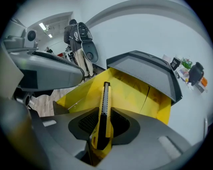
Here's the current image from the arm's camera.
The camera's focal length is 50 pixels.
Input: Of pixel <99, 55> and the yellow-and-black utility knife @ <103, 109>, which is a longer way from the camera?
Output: Pixel <99, 55>
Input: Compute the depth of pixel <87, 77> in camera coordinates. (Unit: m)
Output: 1.497 meters
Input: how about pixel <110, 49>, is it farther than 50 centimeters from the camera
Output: Yes
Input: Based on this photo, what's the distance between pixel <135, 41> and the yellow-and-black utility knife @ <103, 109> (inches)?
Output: 39.0 inches
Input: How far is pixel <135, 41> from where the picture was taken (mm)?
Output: 585 millimeters
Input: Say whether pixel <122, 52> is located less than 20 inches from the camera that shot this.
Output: No
